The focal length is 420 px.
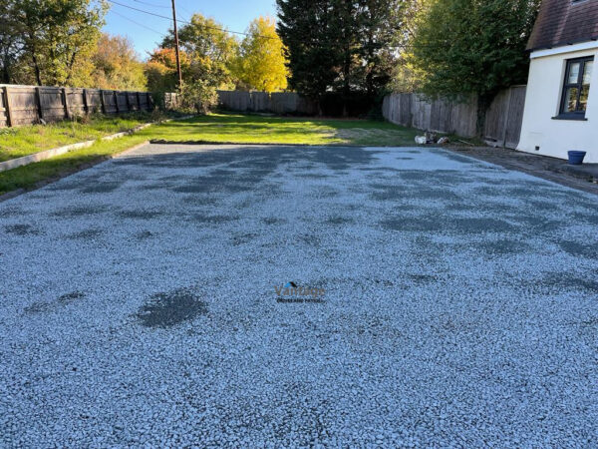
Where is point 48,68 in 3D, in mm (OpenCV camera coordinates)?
(-15128, -9414, 25250)

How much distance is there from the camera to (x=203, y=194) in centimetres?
662

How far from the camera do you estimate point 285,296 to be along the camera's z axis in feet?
10.4

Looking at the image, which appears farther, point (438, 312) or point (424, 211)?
point (424, 211)

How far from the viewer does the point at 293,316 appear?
2867 mm

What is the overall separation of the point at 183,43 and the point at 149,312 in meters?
49.6

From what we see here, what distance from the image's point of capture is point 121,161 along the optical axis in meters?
9.76

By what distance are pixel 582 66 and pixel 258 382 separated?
11803mm

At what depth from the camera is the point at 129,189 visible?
6.87 meters

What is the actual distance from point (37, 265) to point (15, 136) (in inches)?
315

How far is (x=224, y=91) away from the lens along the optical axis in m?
35.1

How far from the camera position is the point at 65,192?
21.7 feet

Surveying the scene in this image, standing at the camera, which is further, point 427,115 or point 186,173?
point 427,115

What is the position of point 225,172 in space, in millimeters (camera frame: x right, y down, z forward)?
(-1506, -1076, 8602)

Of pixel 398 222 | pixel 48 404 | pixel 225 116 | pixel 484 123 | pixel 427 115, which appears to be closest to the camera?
pixel 48 404

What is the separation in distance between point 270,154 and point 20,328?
9.23 metres

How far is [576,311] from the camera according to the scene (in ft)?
9.80

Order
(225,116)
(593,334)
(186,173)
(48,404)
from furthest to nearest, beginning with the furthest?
(225,116), (186,173), (593,334), (48,404)

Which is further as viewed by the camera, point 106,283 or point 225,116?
point 225,116

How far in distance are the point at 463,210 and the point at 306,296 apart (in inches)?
142

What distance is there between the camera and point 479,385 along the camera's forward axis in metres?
2.18

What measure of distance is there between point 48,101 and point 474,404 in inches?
590

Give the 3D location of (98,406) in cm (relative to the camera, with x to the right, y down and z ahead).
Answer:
(-95, 86, 199)
